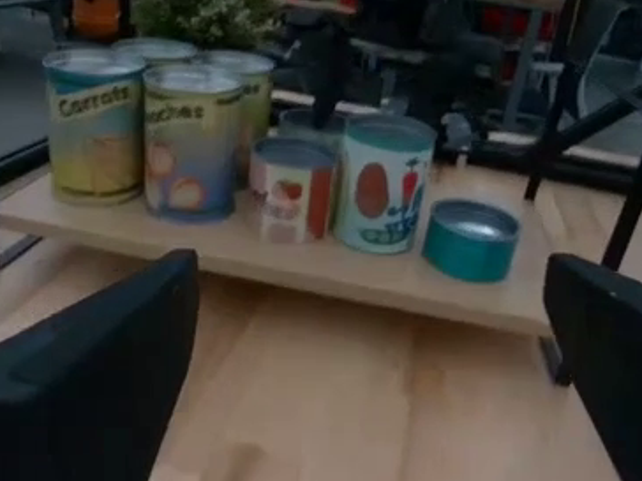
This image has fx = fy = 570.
Input: For my lab report, what is the width of the labelled can at 194,90? Measure in inches. Number only.
Output: 2.4
Input: Tell me if the low teal can at 473,229 would slide into a 1 inch opening without touching the sides.
Output: Nope.
Input: How long is the labelled can at 194,90 in reality? Measure in inches. Number only.
Output: 4.3
Input: Could you estimate how far the low teal can at 473,229 is from the camera? Measure in inches. Number only.
Output: 15.2
